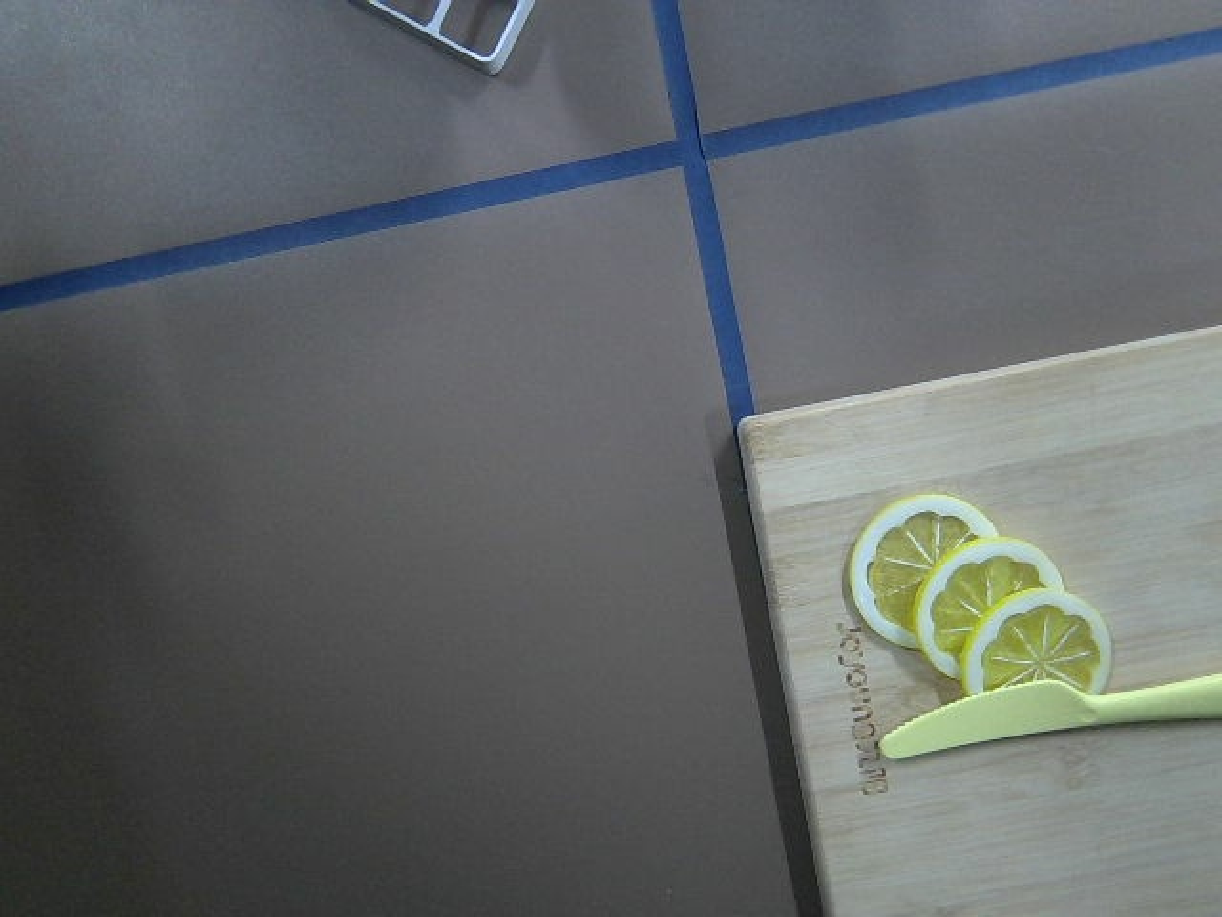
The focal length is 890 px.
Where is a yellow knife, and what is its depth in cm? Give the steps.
Location: (1028, 707)
Endpoints: (1047, 681), (1053, 731)
Span in pixels = sqrt((1053 - 1047)^2 + (731 - 681)^2) = 50 px
Real span: about 2.0 cm
Depth = focal length * real span / span in pixels = 890 * 2.0 / 50 = 35.6 cm
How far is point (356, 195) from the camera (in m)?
0.344
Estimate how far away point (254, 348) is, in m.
0.348
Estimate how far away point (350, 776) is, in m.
0.355
